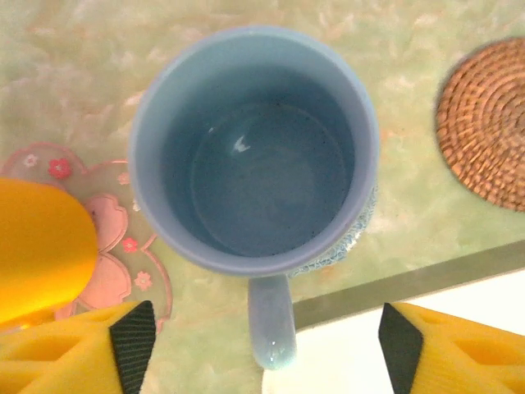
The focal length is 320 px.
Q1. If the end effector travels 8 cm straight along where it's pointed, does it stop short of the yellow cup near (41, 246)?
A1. no

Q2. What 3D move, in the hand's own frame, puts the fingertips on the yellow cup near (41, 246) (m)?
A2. 0.108 m to the left, 0.023 m down, 0.051 m forward

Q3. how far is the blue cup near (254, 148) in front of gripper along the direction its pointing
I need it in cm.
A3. 12.0 cm

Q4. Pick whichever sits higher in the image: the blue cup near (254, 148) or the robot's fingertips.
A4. the blue cup near (254, 148)

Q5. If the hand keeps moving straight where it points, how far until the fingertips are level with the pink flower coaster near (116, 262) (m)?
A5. 0.089 m

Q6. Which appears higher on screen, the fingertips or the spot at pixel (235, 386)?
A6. the fingertips

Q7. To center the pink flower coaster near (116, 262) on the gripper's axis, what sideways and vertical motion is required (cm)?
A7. 9.7 cm to the left, 6.5 cm down

